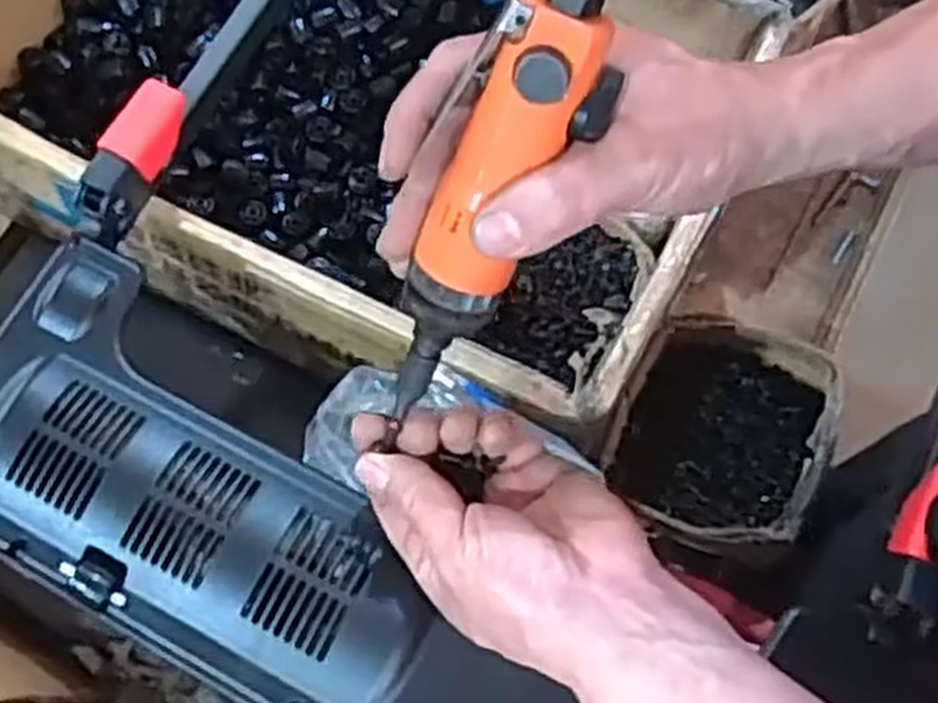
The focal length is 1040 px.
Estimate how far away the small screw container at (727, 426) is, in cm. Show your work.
Endpoints: (765, 331), (682, 546)
Actual size ≈ 16.4 cm
Size in pixels = √((765 - 682)² + (546 - 331)²) = 230 px
Distance from the camera = focal length · actual size / size in pixels = 1040 · 16.4 / 230 = 74.2 cm
